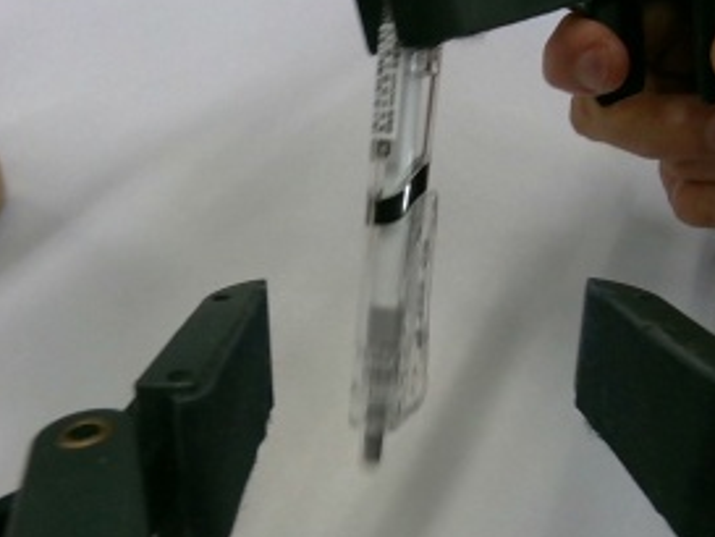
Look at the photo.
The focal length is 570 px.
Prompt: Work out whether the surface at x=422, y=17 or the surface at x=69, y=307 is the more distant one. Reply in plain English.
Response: Of the surface at x=422, y=17 and the surface at x=69, y=307, the one farther from the camera is the surface at x=69, y=307.

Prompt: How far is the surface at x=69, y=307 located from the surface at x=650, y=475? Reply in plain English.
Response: In the real scene, the surface at x=69, y=307 and the surface at x=650, y=475 are separated by 199 millimeters, point to point.

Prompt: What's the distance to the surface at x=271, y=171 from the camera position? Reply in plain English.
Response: Relative to the camera, the surface at x=271, y=171 sits at a depth of 273 millimeters.

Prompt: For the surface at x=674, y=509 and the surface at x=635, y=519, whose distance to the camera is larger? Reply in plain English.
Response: Between the surface at x=674, y=509 and the surface at x=635, y=519, the greater distance from the camera belongs to the surface at x=635, y=519.

